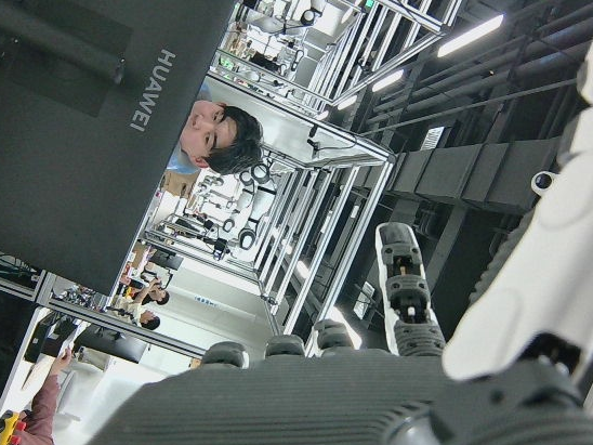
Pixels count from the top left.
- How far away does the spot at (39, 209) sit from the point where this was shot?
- about 25.1 inches
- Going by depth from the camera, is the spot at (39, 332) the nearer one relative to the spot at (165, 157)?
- no
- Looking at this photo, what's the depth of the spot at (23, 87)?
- about 24.8 inches
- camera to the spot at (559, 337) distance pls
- about 4.2 inches
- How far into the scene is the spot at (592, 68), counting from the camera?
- about 7.2 inches
